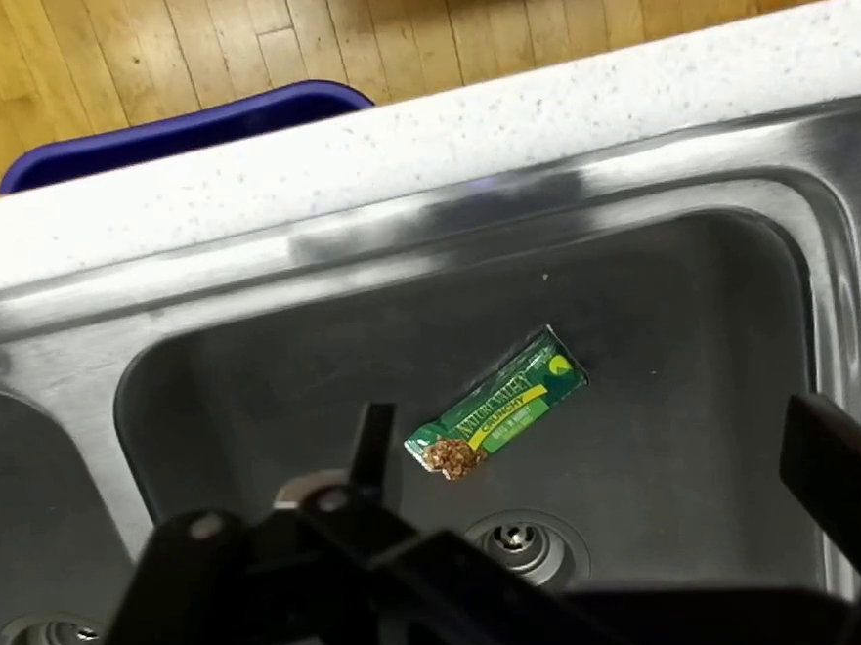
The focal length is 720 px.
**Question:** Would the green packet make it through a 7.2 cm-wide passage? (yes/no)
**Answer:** Yes.

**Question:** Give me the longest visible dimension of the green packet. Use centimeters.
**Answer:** 12.6 cm.

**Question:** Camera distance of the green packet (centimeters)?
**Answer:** 49.3 cm.

